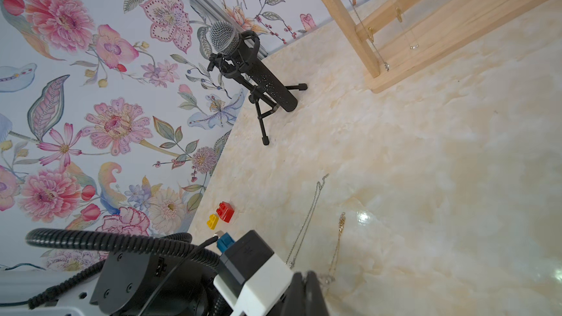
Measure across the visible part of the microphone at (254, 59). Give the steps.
Physical size ≈ 21.3 cm
Opposite edges: (214, 22), (293, 95)
Size in the image = √((293 - 214)² + (95 - 22)²) = 108 px
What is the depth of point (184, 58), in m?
0.720
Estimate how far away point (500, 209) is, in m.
0.212
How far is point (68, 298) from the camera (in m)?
0.216
